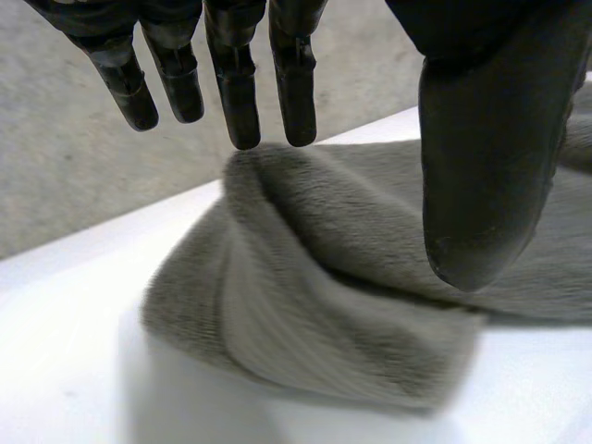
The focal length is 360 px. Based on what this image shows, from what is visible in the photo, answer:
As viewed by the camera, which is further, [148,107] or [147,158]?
[147,158]

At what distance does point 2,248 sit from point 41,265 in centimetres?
12.3

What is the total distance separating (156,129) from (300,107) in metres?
0.456

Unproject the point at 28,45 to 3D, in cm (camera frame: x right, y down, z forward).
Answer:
(-33.1, -22.1, 44.3)

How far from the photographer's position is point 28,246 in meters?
0.489

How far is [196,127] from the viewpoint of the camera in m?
0.566

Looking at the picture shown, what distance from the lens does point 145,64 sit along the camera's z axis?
0.511m

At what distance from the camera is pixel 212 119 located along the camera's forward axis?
22.65 inches

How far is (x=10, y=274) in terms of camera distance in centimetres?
40.0

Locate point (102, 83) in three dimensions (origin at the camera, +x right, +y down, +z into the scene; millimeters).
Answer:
(-265, -193, 491)

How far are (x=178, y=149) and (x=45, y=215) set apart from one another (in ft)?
0.666

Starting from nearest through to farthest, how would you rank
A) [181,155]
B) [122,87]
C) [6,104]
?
[122,87] < [6,104] < [181,155]

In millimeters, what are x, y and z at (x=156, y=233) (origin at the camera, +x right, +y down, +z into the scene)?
(-161, 10, 417)

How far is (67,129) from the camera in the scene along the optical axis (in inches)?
19.00

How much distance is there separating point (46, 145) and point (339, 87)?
48.4 cm

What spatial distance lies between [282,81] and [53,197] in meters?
0.482

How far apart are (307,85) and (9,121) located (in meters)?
0.485

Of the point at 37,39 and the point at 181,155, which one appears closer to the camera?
the point at 37,39

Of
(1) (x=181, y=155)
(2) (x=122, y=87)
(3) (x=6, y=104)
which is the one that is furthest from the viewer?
(1) (x=181, y=155)

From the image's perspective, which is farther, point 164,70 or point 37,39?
point 37,39

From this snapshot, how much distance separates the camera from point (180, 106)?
15.1 cm

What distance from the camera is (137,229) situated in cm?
44.7

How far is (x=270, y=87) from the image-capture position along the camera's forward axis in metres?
0.611
